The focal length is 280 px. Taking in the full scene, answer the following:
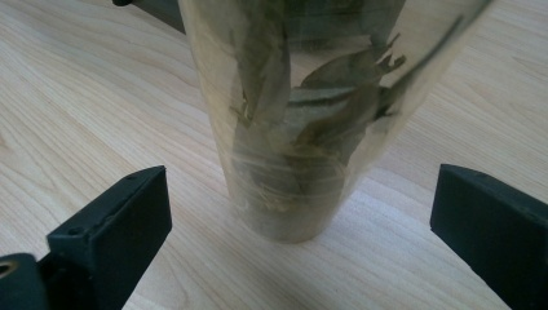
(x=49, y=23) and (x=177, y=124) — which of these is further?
(x=49, y=23)

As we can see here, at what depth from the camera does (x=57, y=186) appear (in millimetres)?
164

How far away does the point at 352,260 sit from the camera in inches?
5.93

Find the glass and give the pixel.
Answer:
(290,184)

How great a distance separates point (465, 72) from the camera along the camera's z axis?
0.222 meters

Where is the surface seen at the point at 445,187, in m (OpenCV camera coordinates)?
(0.051, 0.009, 0.082)

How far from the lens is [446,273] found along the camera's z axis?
149 mm

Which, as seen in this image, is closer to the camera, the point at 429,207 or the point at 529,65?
the point at 429,207

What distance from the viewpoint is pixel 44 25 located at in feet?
0.752

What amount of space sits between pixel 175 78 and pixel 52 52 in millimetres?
101

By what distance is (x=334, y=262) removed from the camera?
150 mm

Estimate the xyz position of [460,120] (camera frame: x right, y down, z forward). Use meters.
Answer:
(0.134, -0.025, 0.199)

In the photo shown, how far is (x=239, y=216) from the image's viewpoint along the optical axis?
0.517ft

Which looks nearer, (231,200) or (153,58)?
(231,200)

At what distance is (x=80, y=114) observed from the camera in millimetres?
189

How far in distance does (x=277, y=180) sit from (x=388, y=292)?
0.311 ft

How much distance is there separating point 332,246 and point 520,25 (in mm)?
274

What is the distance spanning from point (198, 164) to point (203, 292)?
73mm
